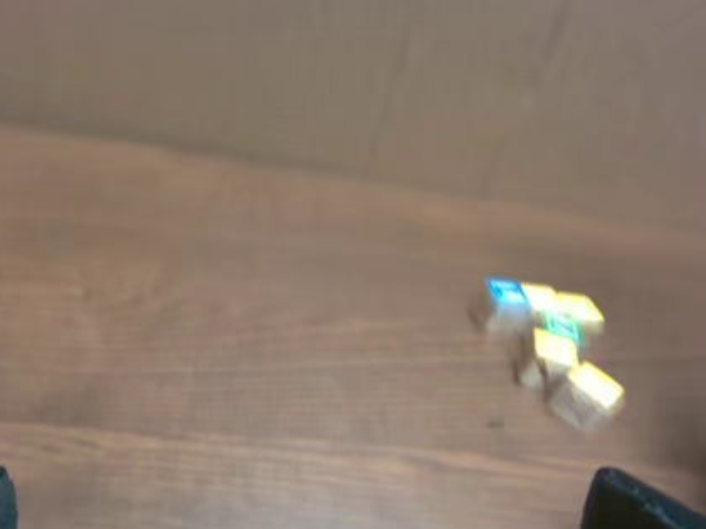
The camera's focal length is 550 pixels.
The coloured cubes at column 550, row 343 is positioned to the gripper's right.
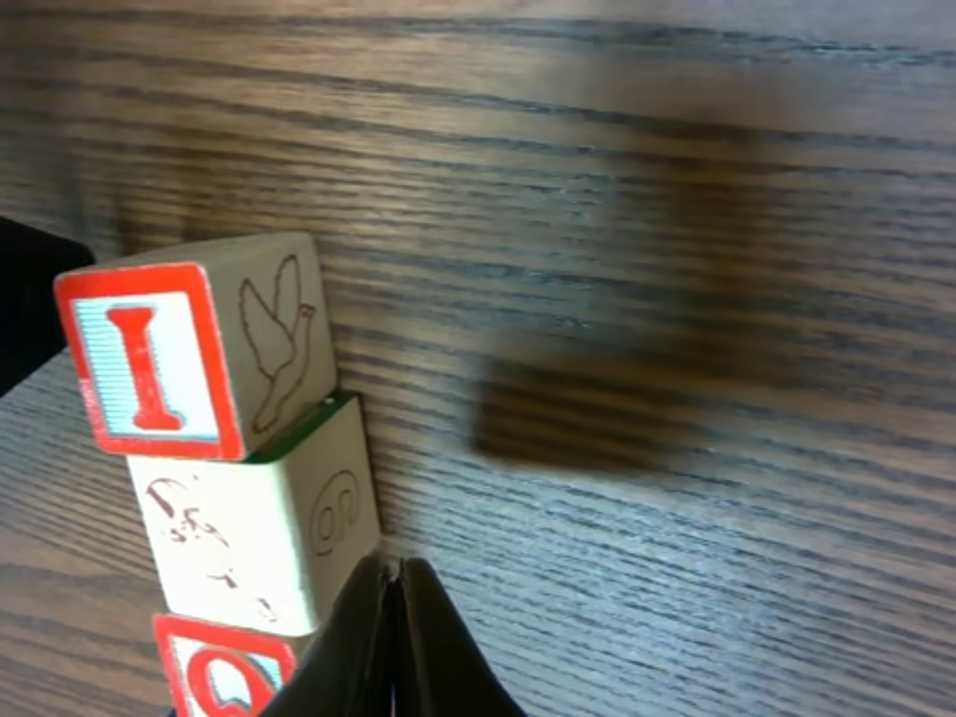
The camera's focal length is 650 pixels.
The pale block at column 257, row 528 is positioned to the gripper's left.
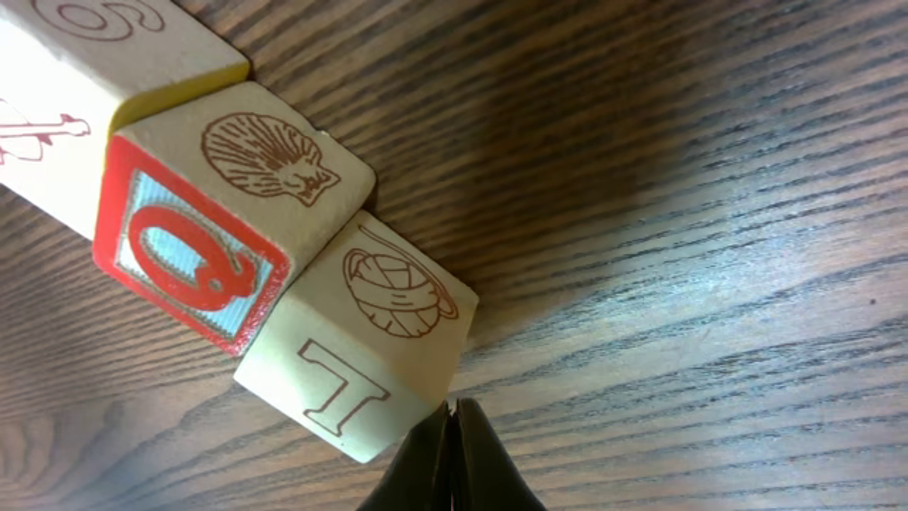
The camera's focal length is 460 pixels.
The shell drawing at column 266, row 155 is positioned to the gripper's left.
